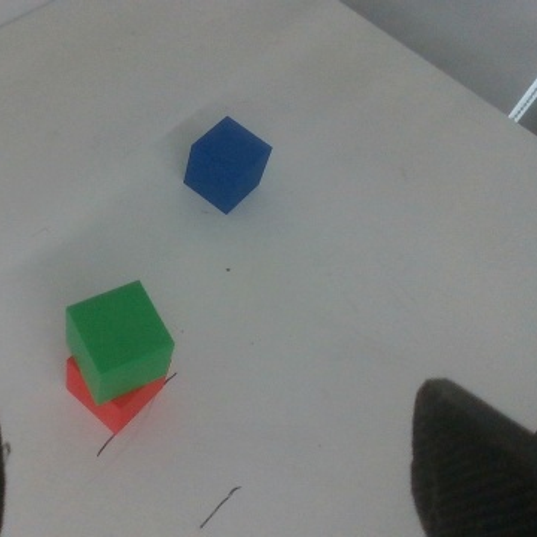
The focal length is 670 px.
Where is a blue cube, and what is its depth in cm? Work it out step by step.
Location: (230, 151)
Edge pixels: (201, 196), (250, 131)
Apparent size = √((250 - 201)² + (196 - 131)²) = 81 px
Actual size ≈ 7.1 cm
Depth = focal length × actual size / apparent size = 670 × 7.1 / 81 = 58.7 cm
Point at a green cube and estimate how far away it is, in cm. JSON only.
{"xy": [121, 343], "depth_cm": 40.8}
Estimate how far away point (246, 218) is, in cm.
61.5
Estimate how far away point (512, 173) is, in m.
0.683
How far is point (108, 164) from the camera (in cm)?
63.5
